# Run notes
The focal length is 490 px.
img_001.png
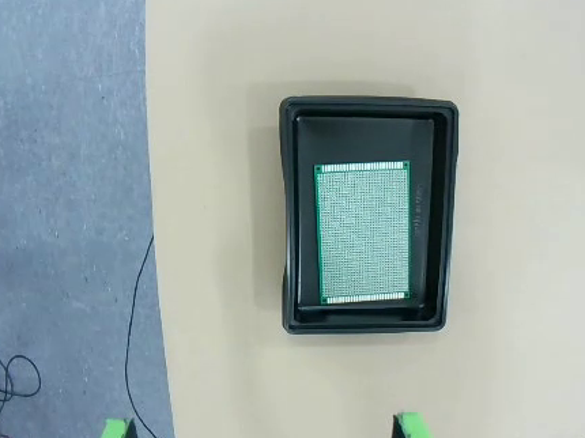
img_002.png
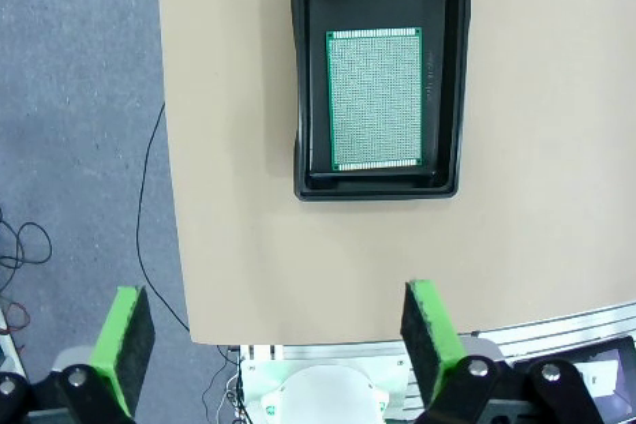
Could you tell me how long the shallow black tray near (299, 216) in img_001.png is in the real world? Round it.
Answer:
7 inches
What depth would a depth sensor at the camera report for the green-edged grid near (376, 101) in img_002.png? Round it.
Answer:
16 inches
